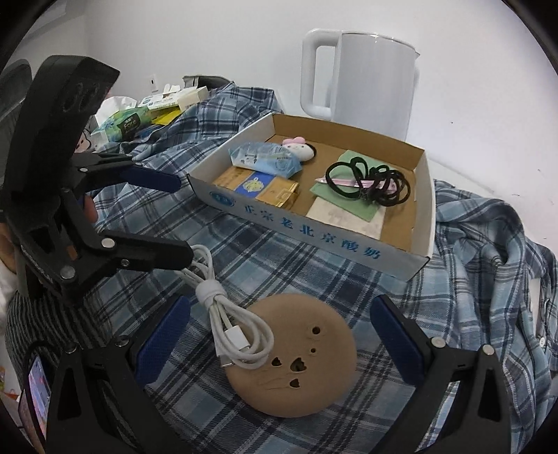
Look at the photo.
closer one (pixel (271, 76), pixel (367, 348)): Pixel (367, 348).
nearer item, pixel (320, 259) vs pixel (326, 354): Pixel (326, 354).
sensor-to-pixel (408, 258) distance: 0.139 meters.
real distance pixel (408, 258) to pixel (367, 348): 0.071 meters.
